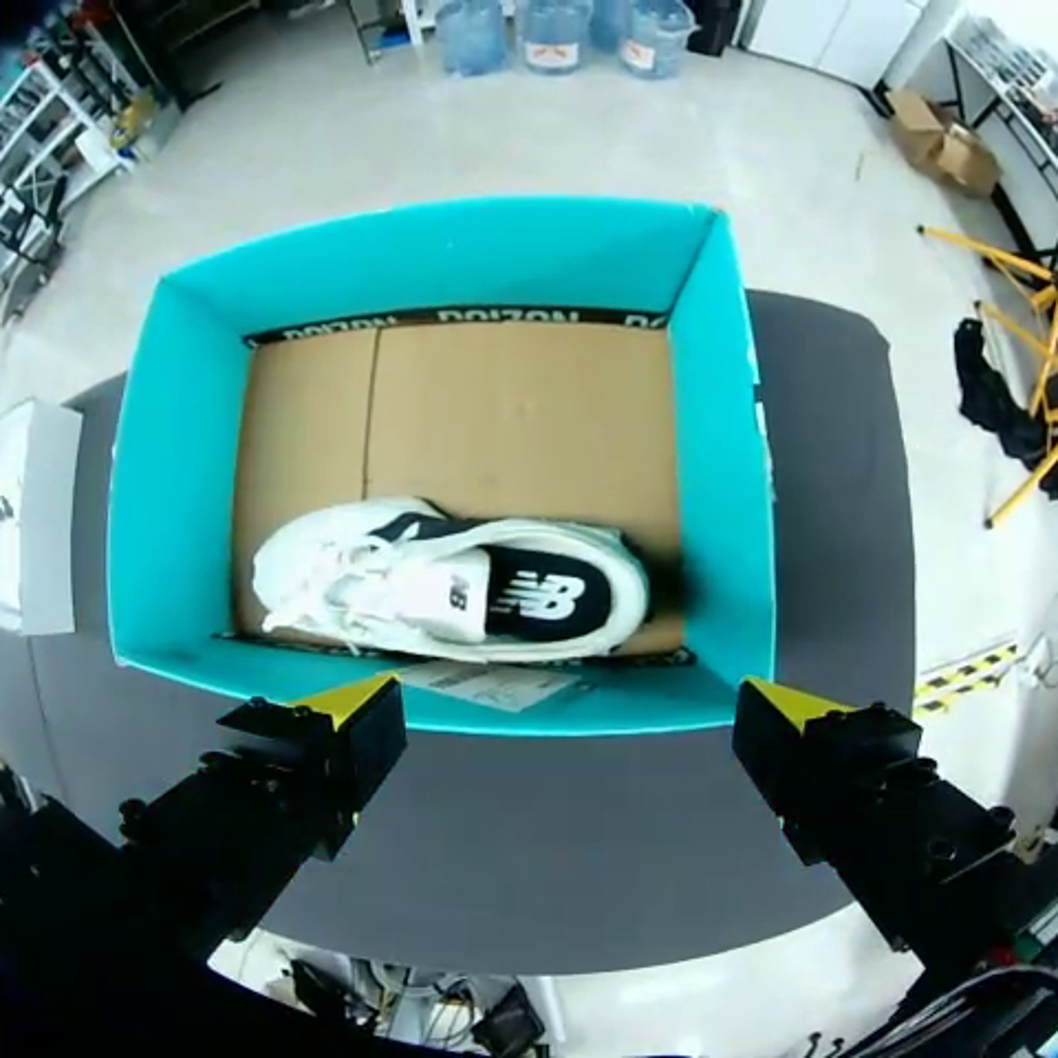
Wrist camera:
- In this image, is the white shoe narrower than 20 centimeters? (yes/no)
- yes
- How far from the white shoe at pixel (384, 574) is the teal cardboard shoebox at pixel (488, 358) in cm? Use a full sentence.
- A straight line from the teal cardboard shoebox at pixel (488, 358) to the white shoe at pixel (384, 574) would be 19.7 centimeters long.
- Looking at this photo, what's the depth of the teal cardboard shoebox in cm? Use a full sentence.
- The teal cardboard shoebox appears at a camera distance of 36.3 centimeters.
